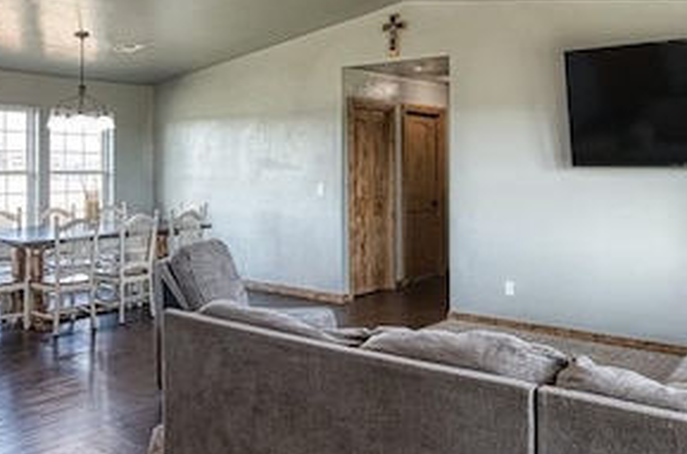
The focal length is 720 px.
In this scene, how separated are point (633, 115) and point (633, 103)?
3.5 inches

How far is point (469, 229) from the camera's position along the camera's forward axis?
645 centimetres

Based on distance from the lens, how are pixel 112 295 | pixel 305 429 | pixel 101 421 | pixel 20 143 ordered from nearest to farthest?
1. pixel 305 429
2. pixel 101 421
3. pixel 112 295
4. pixel 20 143

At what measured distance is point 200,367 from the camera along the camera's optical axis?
2.68m

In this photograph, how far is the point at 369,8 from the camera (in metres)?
6.75

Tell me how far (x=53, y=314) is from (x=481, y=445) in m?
4.63

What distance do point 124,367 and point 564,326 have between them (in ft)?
11.4

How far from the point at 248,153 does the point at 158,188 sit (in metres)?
1.81

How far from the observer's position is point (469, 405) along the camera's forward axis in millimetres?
2017

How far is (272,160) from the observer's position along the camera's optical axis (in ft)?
26.0

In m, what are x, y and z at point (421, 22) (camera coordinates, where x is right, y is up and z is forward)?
(0.71, 1.90, 6.58)

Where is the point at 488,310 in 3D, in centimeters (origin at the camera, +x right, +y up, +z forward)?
(123, -70, 642)

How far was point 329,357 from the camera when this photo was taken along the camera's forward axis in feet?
7.53

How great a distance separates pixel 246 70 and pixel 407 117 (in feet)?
6.51

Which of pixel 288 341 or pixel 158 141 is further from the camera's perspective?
pixel 158 141

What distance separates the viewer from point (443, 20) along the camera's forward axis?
21.2ft

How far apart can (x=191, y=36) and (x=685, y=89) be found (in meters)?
4.44

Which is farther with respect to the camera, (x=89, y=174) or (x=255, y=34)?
(x=89, y=174)

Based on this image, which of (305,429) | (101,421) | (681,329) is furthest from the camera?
(681,329)

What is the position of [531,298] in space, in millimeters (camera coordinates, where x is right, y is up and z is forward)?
(1540, -572, 6195)

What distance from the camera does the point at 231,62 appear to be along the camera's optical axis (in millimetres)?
8224

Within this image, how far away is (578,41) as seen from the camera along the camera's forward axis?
5761 millimetres

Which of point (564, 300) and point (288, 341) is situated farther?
point (564, 300)
